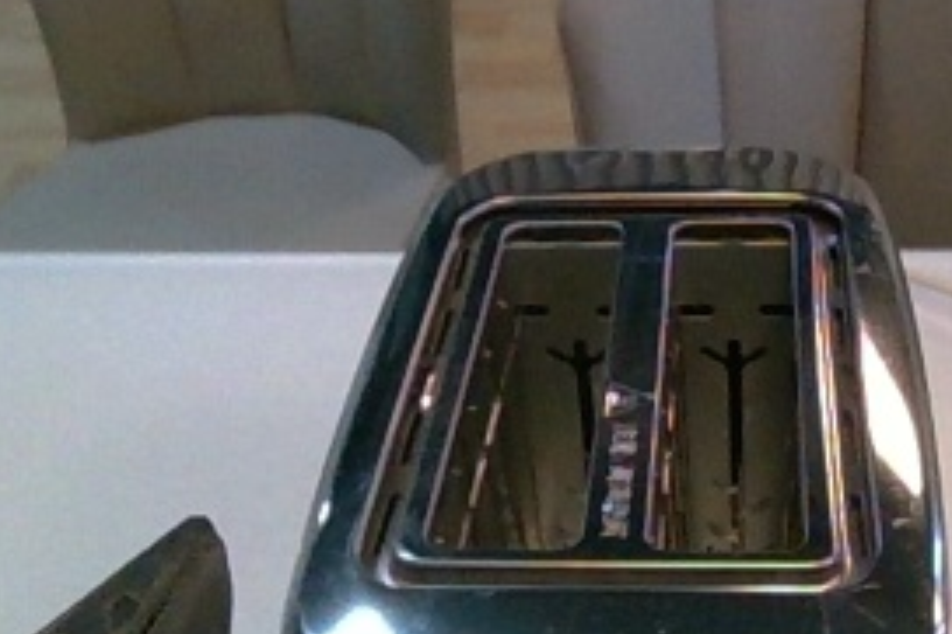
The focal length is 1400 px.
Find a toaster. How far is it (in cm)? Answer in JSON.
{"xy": [621, 618], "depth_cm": 29.6}
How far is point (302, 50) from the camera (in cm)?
148.6
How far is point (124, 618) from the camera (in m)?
0.086
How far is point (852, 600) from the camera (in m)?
0.299
